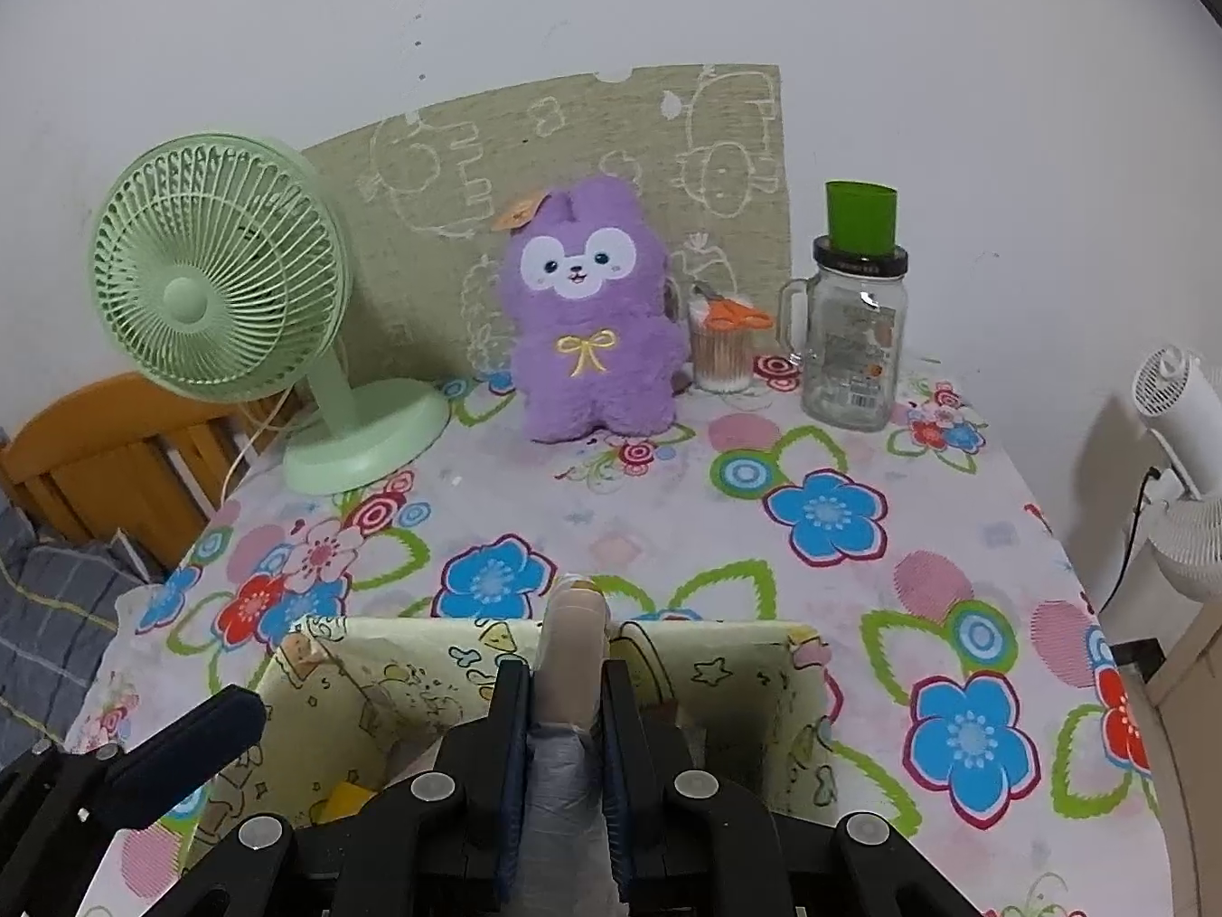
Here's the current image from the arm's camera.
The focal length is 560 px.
[request] Would the green cap located at (862, 222) have to move rightward in the image to sit directly above or below the soft beige-and-grey roll?
[reply] No.
[request] A hand sweeping in sideways from the left side of the frame would come level with which one first, the green cap located at (862, 222) or the green fan?
[reply] The green fan.
[request] In the camera's view, should the gripper head left or right to get from the green fan to the soft beige-and-grey roll?
[reply] Right.
[request] To get the purple plush toy sharp after focusing on the soft beige-and-grey roll, would the focus have to move farther out?
[reply] Yes.
